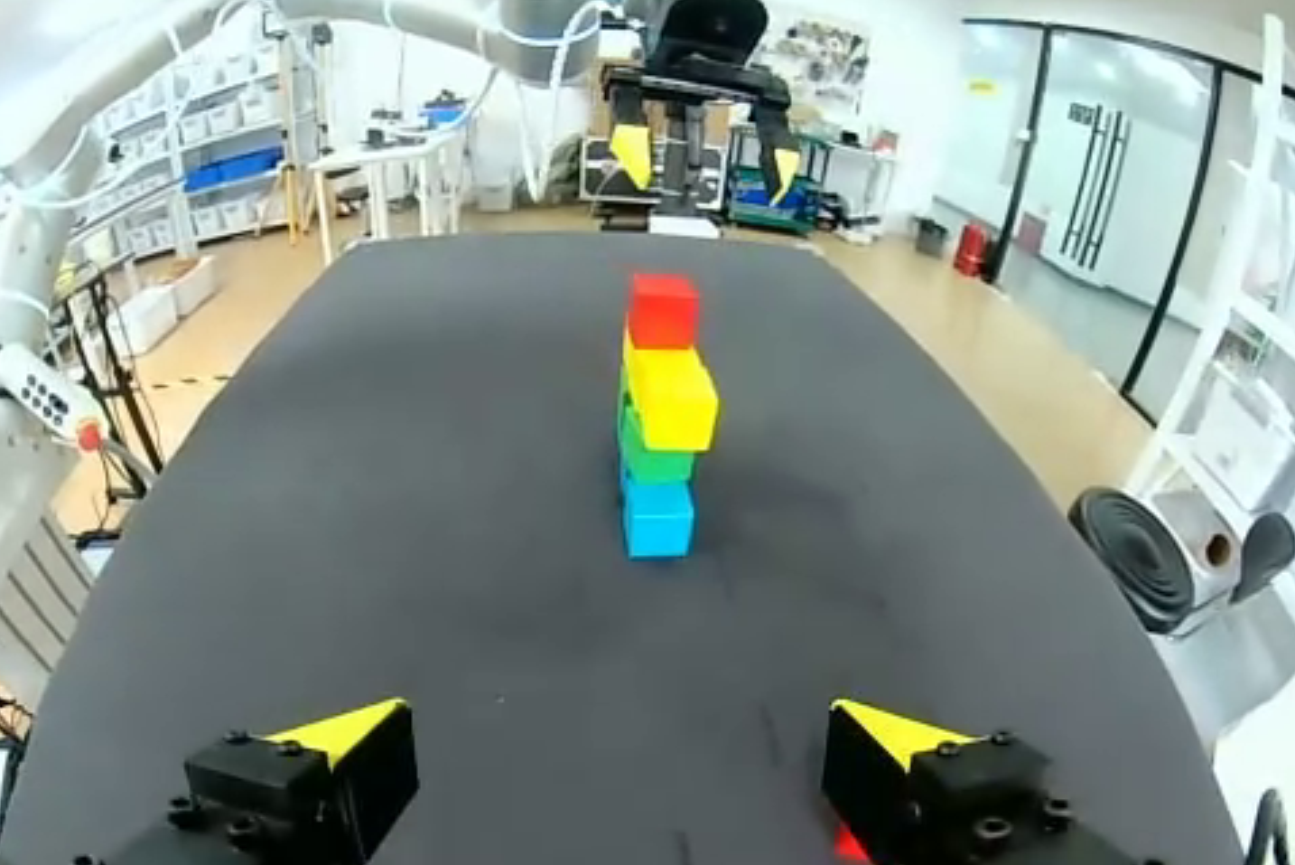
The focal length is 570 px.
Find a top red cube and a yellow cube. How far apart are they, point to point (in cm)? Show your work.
Top red cube: at (662, 299), depth ≈ 26.5 cm
Yellow cube: at (673, 394), depth ≈ 25.1 cm
Gap across the image ≈ 5.1 cm
Depth gap = 26.5 − 25.1 = 1.4 cm
Total distance = √(gap across the image² + depth gap²) = √(5.1² + 1.4²) = 5.3 cm
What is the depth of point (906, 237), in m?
4.35
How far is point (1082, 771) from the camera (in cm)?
20.4
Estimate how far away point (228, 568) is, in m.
0.26
